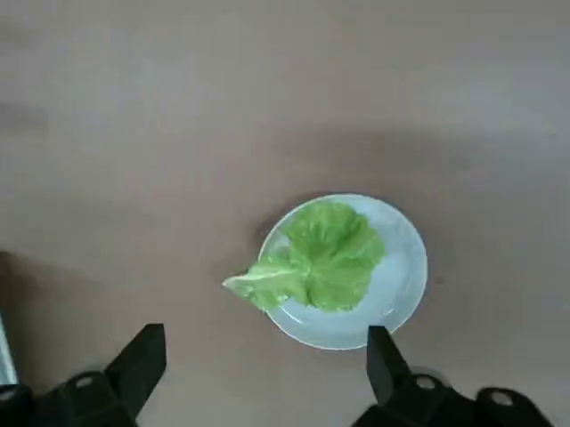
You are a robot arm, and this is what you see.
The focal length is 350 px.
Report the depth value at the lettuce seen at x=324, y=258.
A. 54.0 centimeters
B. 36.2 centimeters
B
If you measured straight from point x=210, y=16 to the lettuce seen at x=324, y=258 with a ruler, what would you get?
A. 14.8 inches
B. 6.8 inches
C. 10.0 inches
C
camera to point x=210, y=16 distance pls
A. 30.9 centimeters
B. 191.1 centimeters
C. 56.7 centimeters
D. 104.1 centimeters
A
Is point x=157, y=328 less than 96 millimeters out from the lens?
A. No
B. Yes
A
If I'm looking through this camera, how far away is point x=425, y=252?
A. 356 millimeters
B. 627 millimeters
A
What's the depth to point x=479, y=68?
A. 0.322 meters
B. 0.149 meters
A
